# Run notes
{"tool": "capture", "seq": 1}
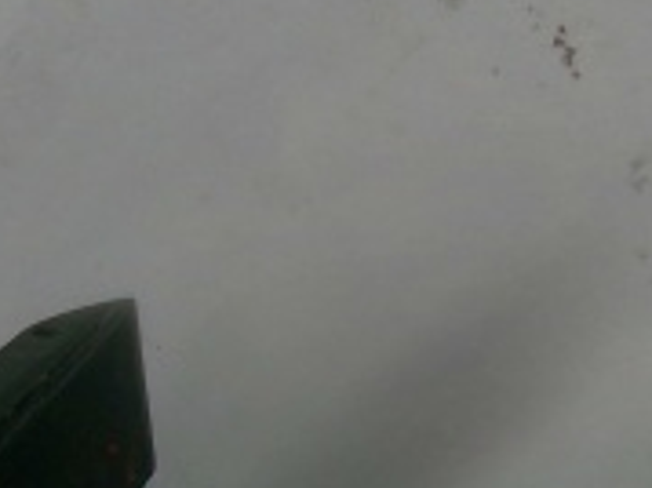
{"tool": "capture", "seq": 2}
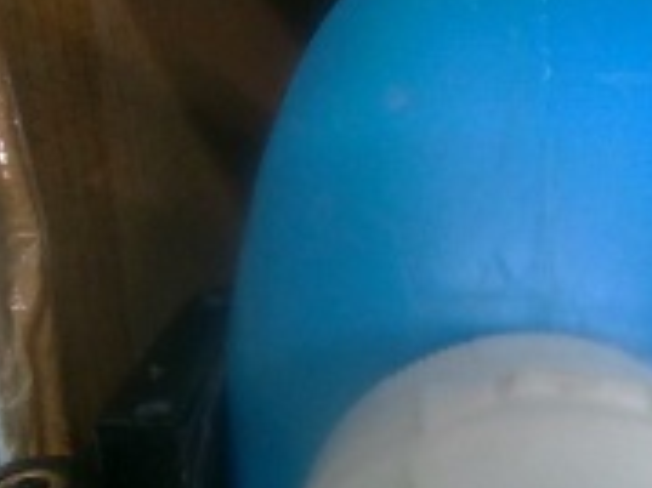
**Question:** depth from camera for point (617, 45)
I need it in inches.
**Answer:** 2.9 inches.

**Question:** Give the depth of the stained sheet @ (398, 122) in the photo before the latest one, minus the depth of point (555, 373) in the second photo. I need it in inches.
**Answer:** 3.0 inches.

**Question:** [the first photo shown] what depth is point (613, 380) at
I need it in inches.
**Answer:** 5.7 inches.

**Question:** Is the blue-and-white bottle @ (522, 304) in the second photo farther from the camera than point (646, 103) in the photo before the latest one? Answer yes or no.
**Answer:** No.

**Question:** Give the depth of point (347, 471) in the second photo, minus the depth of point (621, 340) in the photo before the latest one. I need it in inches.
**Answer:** -3.4 inches.

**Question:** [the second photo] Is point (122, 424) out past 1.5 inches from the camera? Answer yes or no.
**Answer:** Yes.

